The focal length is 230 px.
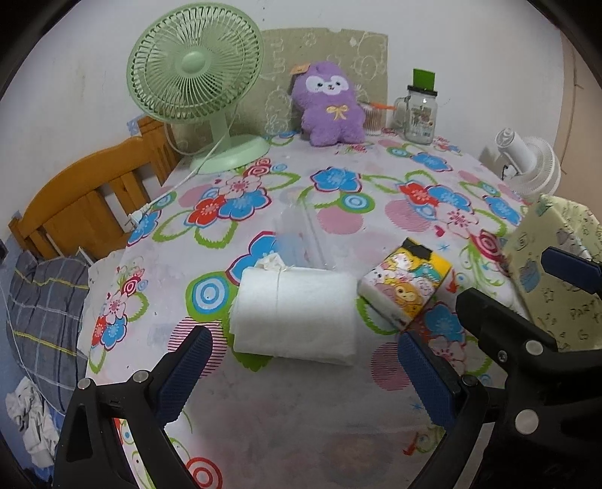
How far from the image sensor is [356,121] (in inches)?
15.92

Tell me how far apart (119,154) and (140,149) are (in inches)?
2.79

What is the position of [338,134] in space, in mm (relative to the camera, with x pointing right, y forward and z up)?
(70, 413, 260)

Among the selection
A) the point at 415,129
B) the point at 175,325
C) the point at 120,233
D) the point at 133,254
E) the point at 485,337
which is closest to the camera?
the point at 485,337

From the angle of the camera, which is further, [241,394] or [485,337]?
[241,394]

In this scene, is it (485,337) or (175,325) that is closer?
(485,337)

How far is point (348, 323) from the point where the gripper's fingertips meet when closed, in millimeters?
41

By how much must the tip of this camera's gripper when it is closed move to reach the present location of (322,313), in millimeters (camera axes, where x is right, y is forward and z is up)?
(13, 27, 0)

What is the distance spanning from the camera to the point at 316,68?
0.39m

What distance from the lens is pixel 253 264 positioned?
0.23 meters

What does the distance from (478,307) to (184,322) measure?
0.21 meters

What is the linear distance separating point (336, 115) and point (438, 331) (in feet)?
1.38

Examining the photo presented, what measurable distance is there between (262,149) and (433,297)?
1.328 feet

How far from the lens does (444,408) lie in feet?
0.19

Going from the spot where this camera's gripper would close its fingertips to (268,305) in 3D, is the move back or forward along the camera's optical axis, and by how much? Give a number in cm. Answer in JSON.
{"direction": "forward", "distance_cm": 2.9}

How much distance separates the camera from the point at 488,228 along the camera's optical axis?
0.24 metres

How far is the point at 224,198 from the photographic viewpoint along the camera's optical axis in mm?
318

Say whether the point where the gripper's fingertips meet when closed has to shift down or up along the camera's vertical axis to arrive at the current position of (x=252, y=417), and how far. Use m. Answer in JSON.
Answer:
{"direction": "down", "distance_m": 0.071}

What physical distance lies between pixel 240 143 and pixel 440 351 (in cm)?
49.1

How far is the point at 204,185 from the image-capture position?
1.164ft

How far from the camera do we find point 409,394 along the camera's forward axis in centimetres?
13.2

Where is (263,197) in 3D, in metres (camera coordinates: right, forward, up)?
(-0.055, 0.309, 0.091)

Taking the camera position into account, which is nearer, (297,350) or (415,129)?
(297,350)

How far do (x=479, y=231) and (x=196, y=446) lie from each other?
1.213 feet

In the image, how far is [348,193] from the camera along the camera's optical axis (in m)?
0.30

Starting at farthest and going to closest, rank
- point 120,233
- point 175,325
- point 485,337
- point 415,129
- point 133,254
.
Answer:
point 120,233 → point 415,129 → point 133,254 → point 175,325 → point 485,337

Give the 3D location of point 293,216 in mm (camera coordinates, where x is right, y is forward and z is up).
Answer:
(-12, 273, 56)
